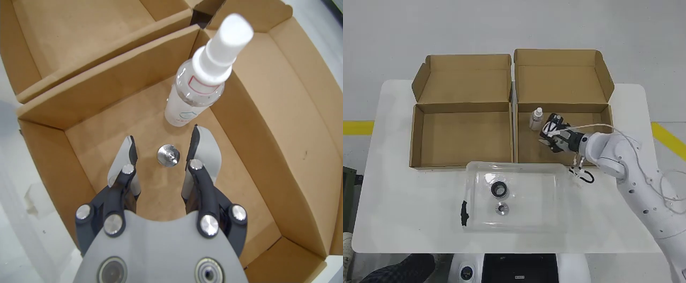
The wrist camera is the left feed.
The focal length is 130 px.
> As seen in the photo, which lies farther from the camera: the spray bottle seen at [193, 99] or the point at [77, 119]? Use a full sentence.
Looking at the spray bottle seen at [193, 99] and the point at [77, 119], the one further back is the point at [77, 119].
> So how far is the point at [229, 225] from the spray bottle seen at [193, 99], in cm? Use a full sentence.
Taking depth into account, the point at [229, 225] and the spray bottle seen at [193, 99] are 8.3 centimeters apart.
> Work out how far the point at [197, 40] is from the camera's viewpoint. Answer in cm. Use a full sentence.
The point at [197, 40] is at a depth of 15.1 centimeters.
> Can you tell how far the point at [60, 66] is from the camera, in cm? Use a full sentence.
The camera depth at the point at [60, 66] is 18.7 centimeters.
